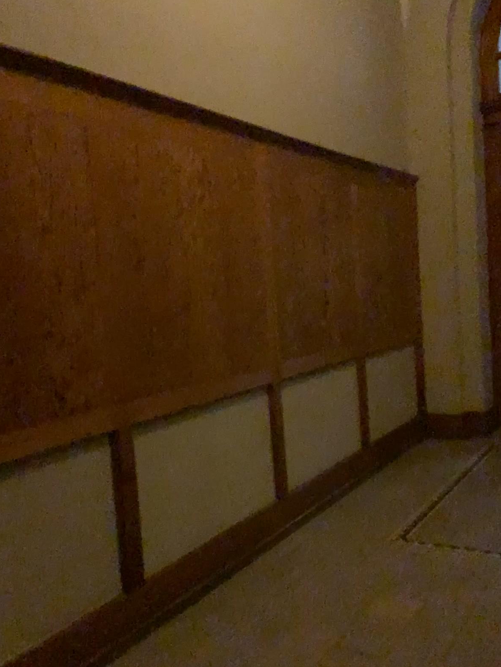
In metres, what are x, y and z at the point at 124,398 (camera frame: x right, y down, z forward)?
(-0.51, 0.26, 2.78)

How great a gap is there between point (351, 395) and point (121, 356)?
92.7 inches

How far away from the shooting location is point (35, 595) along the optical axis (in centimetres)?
237

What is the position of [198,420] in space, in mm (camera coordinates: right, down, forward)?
(-248, 413, 3231)

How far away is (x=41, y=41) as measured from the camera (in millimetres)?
2484

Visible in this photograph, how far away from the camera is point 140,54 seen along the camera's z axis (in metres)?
2.96

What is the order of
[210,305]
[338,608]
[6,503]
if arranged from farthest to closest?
[210,305] → [338,608] → [6,503]

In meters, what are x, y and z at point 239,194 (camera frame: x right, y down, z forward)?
(-0.06, -0.72, 3.57)

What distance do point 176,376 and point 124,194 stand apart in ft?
2.71

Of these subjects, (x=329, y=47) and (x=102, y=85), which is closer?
(x=102, y=85)

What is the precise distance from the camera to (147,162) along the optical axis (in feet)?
9.62

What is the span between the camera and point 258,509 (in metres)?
3.68

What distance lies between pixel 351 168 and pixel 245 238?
5.11 ft

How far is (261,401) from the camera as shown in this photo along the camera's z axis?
3.74 meters

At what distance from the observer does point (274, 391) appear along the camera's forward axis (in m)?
3.85

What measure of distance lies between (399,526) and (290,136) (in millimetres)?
2335

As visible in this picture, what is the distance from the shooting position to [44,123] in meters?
2.44

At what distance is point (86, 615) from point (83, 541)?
0.91 feet

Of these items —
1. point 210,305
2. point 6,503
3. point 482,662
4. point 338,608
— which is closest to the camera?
point 6,503

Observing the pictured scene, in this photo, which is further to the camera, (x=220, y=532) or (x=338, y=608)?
(x=220, y=532)

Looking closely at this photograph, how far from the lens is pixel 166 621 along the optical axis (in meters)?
2.88

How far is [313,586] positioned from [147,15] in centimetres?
266

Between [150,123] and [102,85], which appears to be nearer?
[102,85]
